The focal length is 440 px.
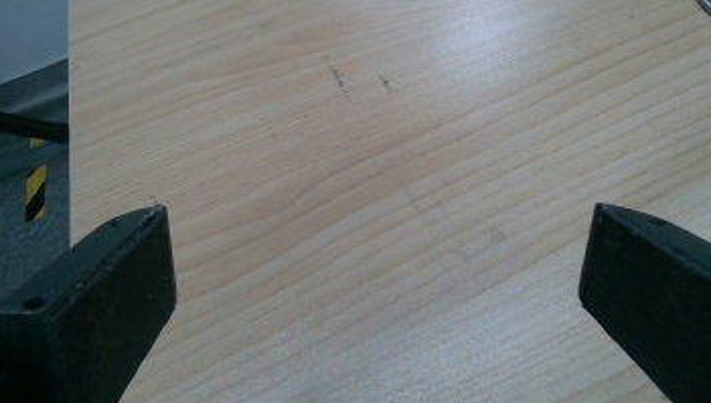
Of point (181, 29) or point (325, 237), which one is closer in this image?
point (325, 237)

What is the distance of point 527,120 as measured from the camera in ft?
0.66

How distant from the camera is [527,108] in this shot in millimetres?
206

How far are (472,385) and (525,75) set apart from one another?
14.8 cm

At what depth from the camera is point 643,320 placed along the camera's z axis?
8.3cm

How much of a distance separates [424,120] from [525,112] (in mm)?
45

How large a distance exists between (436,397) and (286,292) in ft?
0.21

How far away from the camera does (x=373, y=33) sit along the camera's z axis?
0.25 meters

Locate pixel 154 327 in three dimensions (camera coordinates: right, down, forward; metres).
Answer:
(-0.041, 0.026, 0.088)

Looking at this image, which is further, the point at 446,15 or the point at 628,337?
the point at 446,15

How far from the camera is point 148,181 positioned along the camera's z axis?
0.691 ft

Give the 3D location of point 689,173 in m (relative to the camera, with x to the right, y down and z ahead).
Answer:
(0.128, -0.011, 0.176)

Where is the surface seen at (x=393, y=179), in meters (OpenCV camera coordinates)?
(0.016, -0.010, 0.192)

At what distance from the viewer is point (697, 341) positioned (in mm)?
72

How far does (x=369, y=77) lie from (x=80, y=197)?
0.16 meters

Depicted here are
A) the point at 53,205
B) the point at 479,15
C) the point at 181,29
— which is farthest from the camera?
the point at 53,205

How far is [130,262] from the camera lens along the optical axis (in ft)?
0.26

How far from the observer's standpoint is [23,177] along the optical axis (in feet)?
3.51

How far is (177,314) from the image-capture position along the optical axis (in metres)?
0.17

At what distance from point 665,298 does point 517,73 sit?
0.541ft

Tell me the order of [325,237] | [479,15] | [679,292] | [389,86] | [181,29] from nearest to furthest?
[679,292] → [325,237] → [389,86] → [479,15] → [181,29]

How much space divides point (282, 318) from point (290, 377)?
0.070 ft

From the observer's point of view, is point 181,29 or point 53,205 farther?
point 53,205
